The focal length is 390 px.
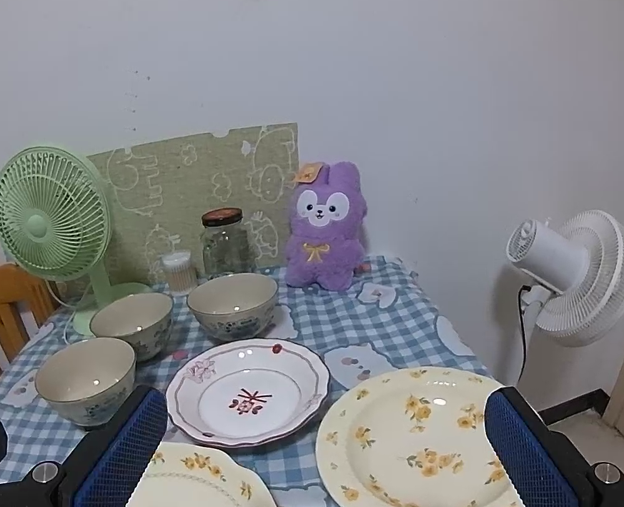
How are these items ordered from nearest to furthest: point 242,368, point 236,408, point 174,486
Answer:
point 174,486
point 236,408
point 242,368

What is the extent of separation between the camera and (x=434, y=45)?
25.64 inches

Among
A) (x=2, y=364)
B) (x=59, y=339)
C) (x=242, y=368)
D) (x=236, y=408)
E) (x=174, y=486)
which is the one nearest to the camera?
(x=174, y=486)

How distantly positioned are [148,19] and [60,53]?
0.193 metres

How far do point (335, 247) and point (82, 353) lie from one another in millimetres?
419

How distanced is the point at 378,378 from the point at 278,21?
0.614 metres

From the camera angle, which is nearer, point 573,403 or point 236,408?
point 236,408

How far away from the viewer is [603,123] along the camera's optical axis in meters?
0.733

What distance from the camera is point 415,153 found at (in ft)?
2.368

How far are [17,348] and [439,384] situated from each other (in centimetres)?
92.7

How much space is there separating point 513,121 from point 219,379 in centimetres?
75.3

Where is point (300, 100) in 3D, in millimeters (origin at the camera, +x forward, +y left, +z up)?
(666, 23, 280)

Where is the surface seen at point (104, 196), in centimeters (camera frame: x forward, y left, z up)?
(49.1, 29.6, 8.5)

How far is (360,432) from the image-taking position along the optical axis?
0.321 m

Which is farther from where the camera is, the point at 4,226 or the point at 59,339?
the point at 59,339

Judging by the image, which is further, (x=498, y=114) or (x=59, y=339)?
(x=498, y=114)

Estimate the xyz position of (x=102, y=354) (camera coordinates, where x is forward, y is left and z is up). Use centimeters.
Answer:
(40.8, 25.6, -11.8)

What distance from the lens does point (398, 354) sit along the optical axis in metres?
0.465

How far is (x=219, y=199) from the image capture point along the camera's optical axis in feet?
2.329

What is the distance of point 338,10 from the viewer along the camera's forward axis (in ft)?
2.013

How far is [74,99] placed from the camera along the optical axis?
599 mm

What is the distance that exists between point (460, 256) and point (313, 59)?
1.680ft

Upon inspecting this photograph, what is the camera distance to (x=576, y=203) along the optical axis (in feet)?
2.618
